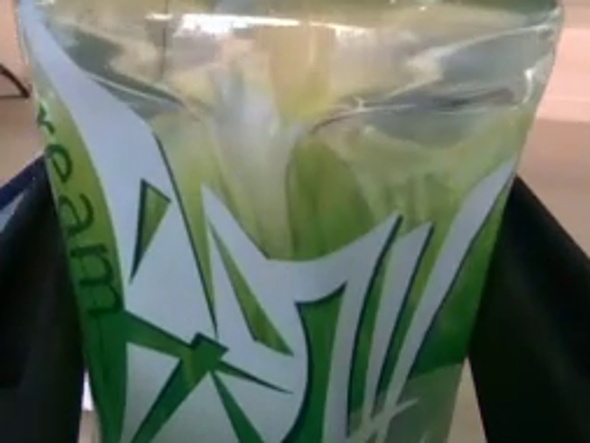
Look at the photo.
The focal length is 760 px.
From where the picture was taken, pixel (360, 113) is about 74 millimetres away.
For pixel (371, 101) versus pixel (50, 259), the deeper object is pixel (50, 259).
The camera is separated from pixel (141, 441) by 91 millimetres.
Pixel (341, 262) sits 80 millimetres from the camera.
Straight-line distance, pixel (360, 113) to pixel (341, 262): 16 millimetres.
